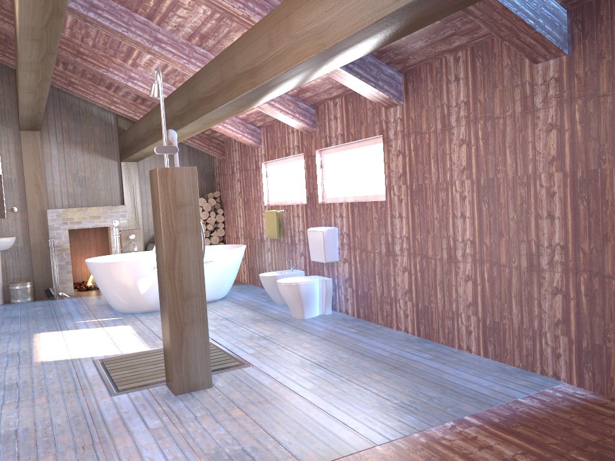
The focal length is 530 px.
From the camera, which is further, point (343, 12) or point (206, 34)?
point (206, 34)

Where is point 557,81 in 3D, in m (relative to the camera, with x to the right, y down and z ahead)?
(1.48, -0.88, 3.15)

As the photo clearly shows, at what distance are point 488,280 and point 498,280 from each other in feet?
0.30

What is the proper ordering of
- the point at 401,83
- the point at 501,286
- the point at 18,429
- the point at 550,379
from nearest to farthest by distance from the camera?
the point at 18,429 < the point at 550,379 < the point at 501,286 < the point at 401,83

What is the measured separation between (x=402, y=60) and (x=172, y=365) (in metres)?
2.85

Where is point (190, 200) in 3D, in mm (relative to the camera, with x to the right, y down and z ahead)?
(-761, -198, 3471)

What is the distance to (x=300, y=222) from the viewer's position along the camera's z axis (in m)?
6.31

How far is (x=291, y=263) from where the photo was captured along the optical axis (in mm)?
6387

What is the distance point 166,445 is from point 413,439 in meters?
1.26

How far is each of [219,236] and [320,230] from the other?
3.74 meters

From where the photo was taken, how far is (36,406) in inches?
134

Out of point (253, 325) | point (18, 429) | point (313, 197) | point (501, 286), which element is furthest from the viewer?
point (313, 197)

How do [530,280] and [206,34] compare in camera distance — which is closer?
[530,280]

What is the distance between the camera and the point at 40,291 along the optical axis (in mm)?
7886

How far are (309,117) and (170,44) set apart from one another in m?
1.59

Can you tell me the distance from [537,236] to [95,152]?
696 centimetres

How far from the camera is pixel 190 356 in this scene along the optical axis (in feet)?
11.5

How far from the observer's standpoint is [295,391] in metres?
3.41

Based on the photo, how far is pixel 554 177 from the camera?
3.22m

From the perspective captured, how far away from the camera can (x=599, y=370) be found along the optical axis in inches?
120

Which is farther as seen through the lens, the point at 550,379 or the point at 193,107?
the point at 193,107

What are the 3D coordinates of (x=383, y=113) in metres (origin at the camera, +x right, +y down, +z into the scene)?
(0.67, -1.03, 4.68)

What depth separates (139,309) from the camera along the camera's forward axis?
6175 mm
